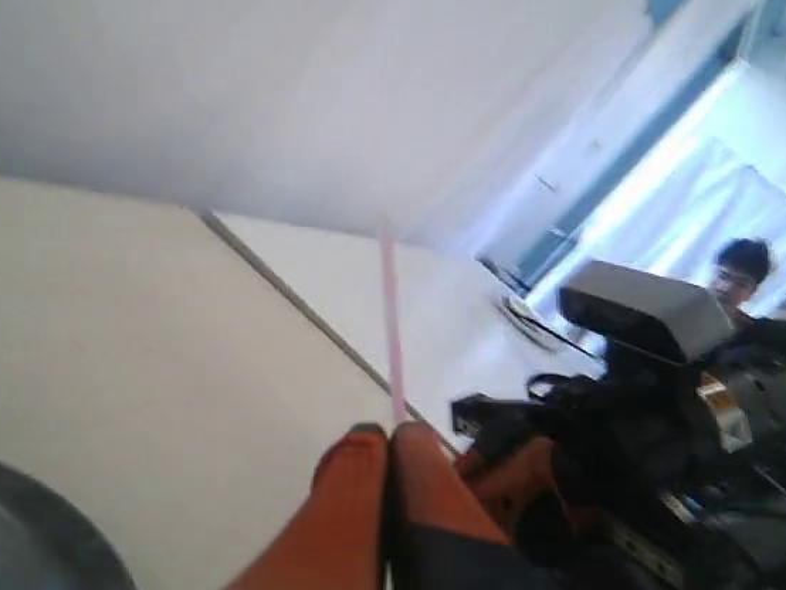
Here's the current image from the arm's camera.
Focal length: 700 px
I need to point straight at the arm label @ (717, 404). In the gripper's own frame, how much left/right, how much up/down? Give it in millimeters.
Right by 149 mm; down by 91 mm
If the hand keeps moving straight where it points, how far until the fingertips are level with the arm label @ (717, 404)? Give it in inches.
Approx. 7 in
